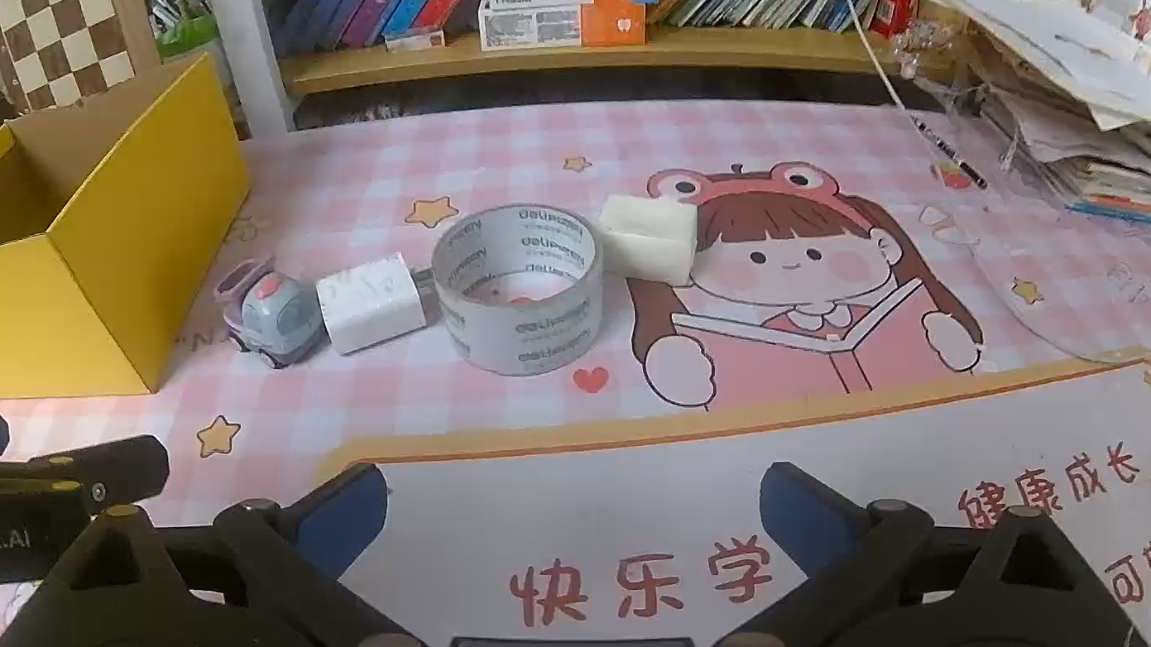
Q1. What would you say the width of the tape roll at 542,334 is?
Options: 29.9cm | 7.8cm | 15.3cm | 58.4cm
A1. 7.8cm

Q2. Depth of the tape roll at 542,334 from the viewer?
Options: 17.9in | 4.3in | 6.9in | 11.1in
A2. 11.1in

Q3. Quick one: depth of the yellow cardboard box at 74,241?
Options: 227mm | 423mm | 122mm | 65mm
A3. 227mm

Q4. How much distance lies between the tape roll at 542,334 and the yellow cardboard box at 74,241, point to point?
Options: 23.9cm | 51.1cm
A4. 23.9cm

